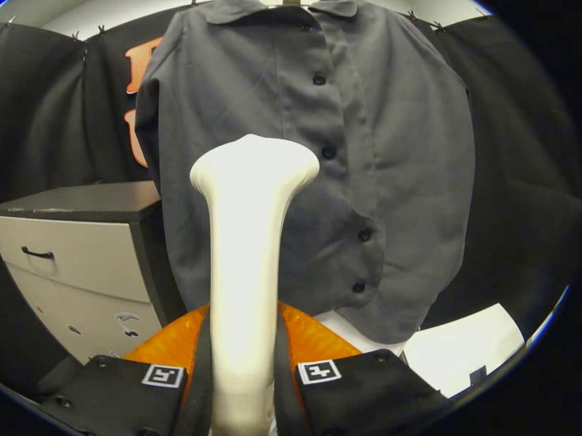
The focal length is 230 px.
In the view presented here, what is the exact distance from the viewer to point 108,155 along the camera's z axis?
86.5 cm

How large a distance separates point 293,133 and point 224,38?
19.1 cm

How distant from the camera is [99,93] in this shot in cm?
69.7

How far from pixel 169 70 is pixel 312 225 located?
0.903ft

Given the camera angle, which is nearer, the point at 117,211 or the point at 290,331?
the point at 290,331

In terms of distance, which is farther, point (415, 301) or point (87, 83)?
point (87, 83)

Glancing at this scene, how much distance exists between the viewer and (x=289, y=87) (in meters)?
0.237

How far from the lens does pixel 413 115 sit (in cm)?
25.2

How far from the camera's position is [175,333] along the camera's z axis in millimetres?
92

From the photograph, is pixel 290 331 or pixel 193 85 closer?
pixel 290 331

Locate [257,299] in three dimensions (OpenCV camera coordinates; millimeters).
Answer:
(-15, 48, 111)

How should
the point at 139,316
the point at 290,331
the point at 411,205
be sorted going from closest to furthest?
the point at 290,331 → the point at 411,205 → the point at 139,316

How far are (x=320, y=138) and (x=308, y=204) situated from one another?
0.285 feet

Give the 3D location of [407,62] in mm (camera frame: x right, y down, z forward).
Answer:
(196, -253, 236)

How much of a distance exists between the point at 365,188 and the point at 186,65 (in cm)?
28.6

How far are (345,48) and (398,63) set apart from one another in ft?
0.279

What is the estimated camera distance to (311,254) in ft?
0.914

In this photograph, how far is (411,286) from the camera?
0.284 metres

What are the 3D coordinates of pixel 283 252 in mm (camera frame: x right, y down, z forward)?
(-9, 47, 276)

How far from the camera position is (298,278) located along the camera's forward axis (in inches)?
11.08

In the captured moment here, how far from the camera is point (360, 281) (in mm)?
287

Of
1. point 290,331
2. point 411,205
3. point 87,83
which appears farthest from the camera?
point 87,83

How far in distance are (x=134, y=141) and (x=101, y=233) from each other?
886 millimetres
